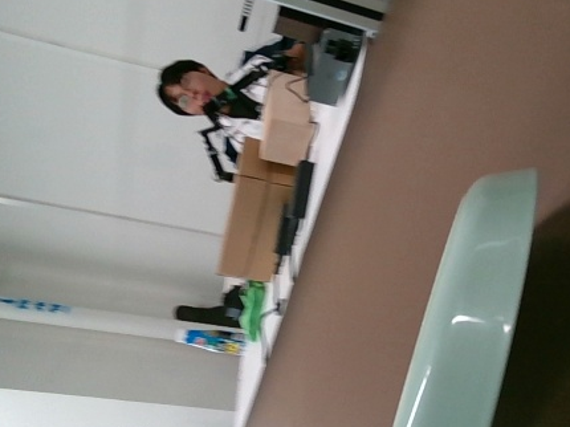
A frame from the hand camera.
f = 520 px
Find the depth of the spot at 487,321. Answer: approx. 12.9 centimeters
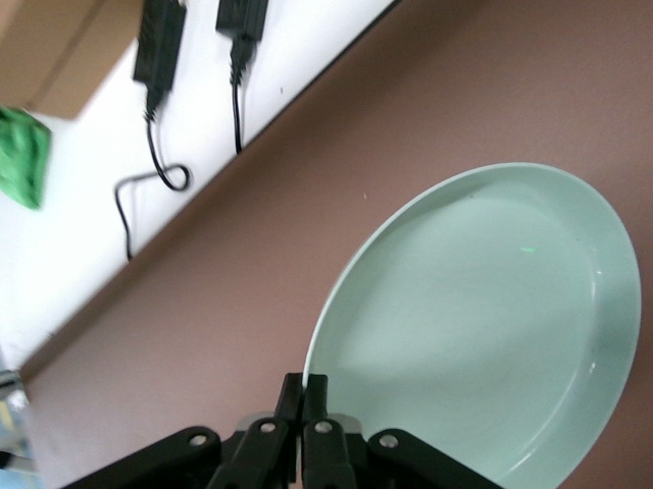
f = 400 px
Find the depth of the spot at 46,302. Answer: approx. 68.9 centimeters
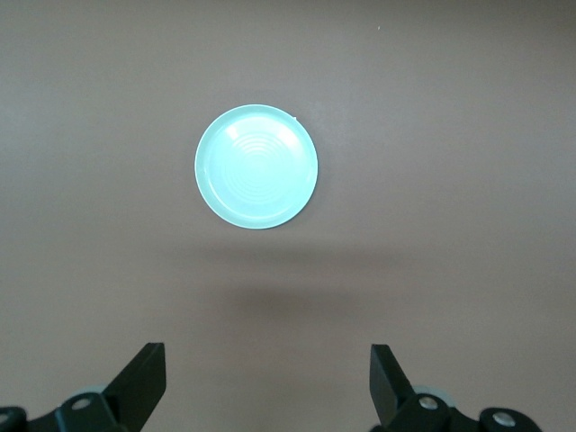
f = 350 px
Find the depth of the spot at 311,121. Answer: approx. 52.4 centimeters
